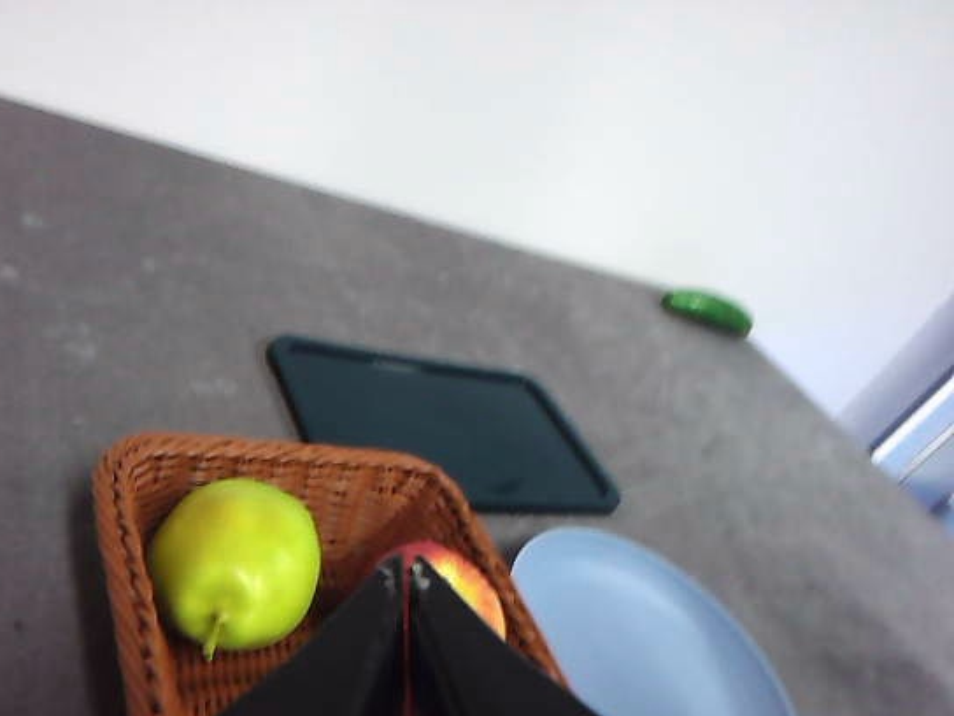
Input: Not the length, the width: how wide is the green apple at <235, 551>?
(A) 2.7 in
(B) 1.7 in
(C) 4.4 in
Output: (A) 2.7 in
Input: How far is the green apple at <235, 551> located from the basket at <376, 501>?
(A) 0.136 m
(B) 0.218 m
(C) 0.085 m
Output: (A) 0.136 m
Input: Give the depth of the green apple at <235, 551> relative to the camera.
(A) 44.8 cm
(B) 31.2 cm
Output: (B) 31.2 cm
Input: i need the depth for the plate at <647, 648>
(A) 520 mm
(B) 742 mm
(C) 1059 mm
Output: (A) 520 mm
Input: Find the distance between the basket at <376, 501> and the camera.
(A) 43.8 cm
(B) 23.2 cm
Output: (A) 43.8 cm
